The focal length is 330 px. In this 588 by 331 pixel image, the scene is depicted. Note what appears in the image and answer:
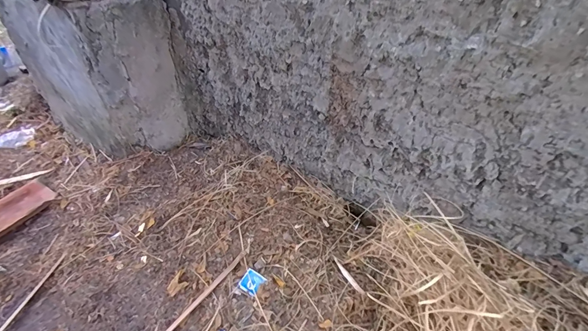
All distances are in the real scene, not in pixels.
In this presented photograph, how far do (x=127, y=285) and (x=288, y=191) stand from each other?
1.874 ft

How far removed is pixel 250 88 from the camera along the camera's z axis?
1086 millimetres

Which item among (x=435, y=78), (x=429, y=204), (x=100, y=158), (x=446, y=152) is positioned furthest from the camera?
(x=100, y=158)

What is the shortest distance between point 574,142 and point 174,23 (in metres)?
1.160

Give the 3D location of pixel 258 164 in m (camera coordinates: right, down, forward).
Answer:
(-0.130, -0.003, 1.185)

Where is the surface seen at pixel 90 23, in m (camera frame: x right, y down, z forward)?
(-0.646, -0.451, 0.991)

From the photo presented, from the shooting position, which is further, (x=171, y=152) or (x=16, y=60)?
(x=16, y=60)

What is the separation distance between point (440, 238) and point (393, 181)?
20.0 centimetres

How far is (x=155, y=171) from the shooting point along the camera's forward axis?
3.863 ft

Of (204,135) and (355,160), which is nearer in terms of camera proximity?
(355,160)

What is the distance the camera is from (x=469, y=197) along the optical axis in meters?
0.893

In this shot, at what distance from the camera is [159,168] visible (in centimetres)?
117.8

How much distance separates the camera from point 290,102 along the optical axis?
105.3 cm

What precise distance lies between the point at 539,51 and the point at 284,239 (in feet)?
2.454

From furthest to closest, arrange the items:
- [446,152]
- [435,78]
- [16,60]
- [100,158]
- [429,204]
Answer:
[16,60] > [100,158] > [429,204] > [446,152] > [435,78]

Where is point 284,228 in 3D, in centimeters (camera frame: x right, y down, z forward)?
(-3.1, 19.8, 102.1)

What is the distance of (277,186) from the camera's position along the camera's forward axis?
1142 millimetres

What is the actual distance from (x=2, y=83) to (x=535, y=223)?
2.581m

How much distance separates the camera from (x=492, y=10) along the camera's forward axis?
65.5 cm

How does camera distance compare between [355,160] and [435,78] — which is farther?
[355,160]

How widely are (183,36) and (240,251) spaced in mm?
741

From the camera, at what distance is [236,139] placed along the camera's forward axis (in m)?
1.248

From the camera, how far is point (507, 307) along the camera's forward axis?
0.725 m
